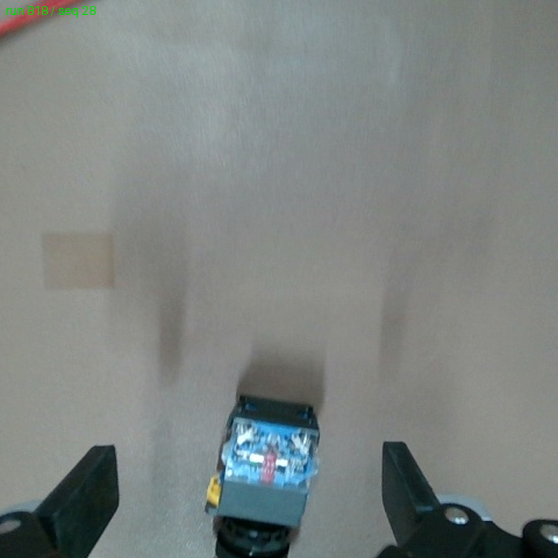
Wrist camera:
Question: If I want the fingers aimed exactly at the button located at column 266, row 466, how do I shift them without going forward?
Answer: 0.5cm to the right, 0.6cm down

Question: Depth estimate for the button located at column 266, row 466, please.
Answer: 16.8cm

